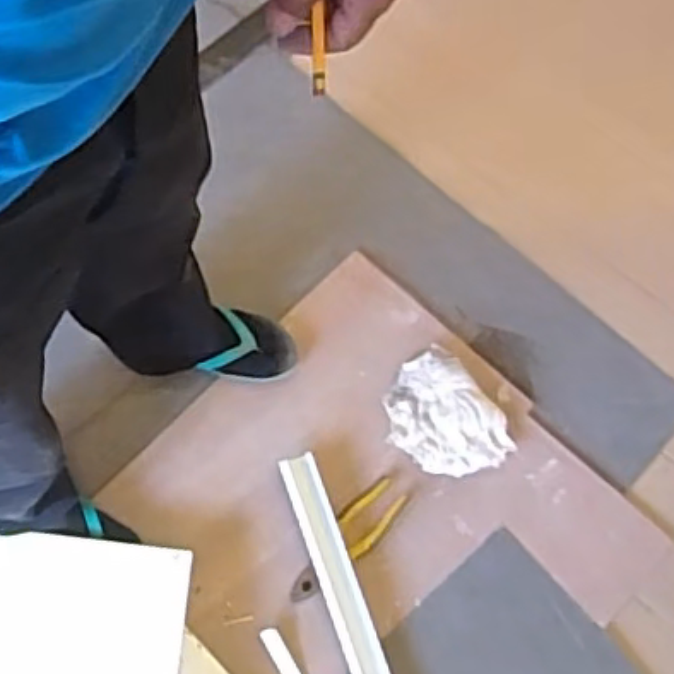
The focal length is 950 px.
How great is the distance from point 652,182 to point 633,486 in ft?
1.777

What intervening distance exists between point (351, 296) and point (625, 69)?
685 millimetres

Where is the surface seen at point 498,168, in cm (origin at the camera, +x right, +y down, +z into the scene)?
(24.7, -26.3, 162.3)

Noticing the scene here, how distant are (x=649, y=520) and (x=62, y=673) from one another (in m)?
0.806

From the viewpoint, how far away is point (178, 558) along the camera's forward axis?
3.803 ft

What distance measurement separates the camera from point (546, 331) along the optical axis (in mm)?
1442

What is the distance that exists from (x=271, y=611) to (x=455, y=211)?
67.6 centimetres

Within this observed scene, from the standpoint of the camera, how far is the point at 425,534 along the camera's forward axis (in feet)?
4.256

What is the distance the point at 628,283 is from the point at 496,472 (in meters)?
0.409

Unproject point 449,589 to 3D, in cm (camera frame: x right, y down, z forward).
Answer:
(14.2, 33.3, 126.5)

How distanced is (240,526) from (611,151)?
896 mm

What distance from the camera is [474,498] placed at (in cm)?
132.9

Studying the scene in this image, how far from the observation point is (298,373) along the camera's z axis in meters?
1.335

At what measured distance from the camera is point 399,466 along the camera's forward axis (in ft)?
4.369

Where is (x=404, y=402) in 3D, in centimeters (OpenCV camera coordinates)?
(8.8, 9.6, 136.4)

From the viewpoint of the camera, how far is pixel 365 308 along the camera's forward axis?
1397 millimetres

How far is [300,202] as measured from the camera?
150.1cm

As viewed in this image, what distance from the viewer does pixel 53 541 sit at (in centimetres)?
112.7
